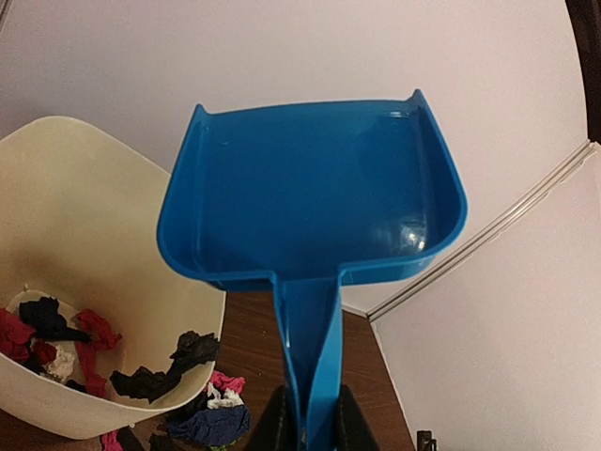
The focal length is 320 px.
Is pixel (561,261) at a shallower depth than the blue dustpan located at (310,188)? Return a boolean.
false

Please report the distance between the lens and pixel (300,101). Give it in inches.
19.1 in or so.

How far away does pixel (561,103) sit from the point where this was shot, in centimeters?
Close to 58.8 cm.

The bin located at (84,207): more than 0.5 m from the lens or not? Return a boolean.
false

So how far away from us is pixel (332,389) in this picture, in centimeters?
Looks like 7.8 cm.

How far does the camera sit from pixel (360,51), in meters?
That's 0.442 m.

